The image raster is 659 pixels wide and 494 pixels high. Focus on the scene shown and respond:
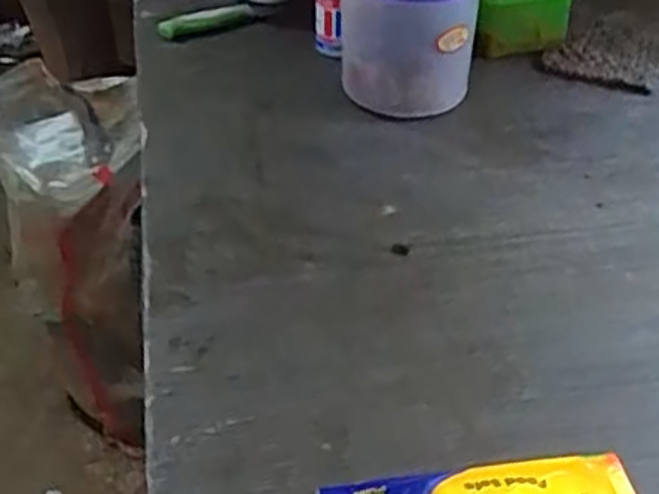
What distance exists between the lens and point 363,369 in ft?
2.044

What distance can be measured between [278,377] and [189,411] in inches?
2.64

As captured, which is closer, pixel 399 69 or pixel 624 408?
pixel 624 408

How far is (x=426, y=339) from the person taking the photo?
644 millimetres

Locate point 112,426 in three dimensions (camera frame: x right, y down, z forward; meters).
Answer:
(-0.418, 0.347, 1.698)

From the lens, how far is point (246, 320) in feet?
2.177

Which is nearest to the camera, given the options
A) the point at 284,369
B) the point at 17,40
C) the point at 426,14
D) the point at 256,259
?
the point at 284,369

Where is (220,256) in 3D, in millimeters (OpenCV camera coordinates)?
(-88, 8, 715)

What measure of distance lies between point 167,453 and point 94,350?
1120 mm

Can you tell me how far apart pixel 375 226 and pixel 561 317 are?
7.08 inches

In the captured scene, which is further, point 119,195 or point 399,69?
point 119,195

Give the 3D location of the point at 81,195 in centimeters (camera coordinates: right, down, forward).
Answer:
(-37.3, -7.6, 135.6)

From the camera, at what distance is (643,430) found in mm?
577

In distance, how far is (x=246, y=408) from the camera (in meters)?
0.597

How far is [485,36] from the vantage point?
93.2 cm

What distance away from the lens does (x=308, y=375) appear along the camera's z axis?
62.0 cm

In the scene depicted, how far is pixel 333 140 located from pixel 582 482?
474mm

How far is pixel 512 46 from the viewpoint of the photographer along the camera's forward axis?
949 millimetres

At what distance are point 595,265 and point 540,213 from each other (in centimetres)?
7.5

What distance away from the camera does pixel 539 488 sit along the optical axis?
1.497 feet

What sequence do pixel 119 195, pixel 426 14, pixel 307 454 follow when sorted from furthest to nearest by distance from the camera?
pixel 119 195, pixel 426 14, pixel 307 454

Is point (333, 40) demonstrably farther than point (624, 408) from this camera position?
Yes

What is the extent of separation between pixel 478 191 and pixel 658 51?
322mm
